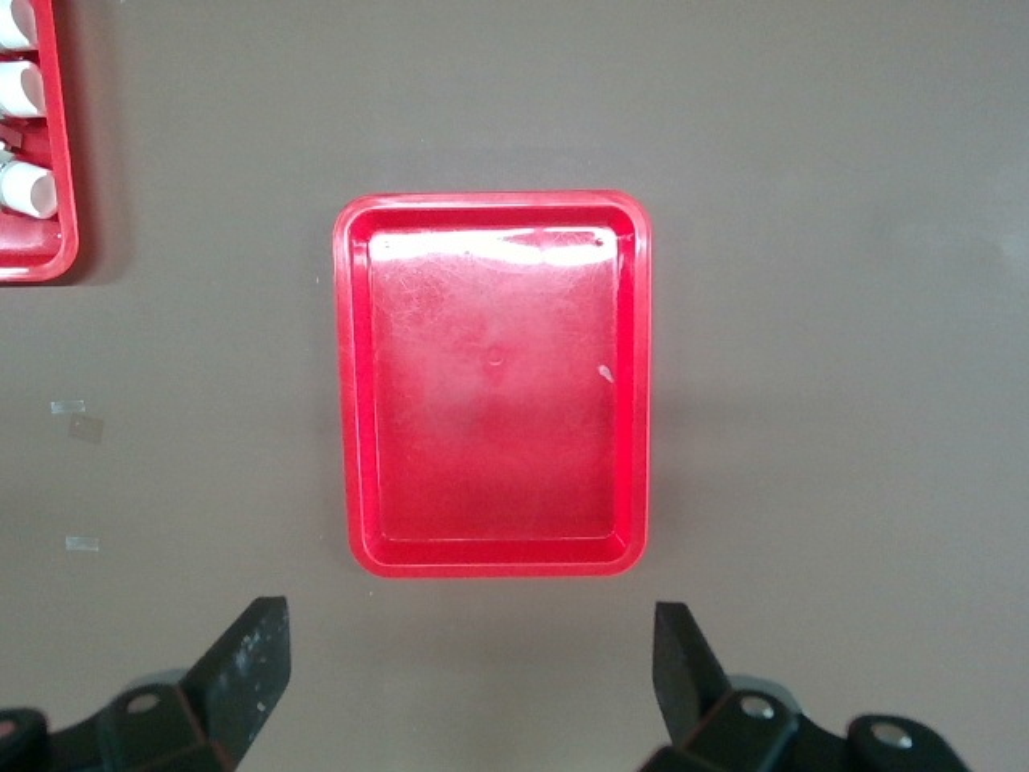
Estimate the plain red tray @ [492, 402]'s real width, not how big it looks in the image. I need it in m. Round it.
0.27m.
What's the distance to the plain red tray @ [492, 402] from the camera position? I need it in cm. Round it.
56cm.
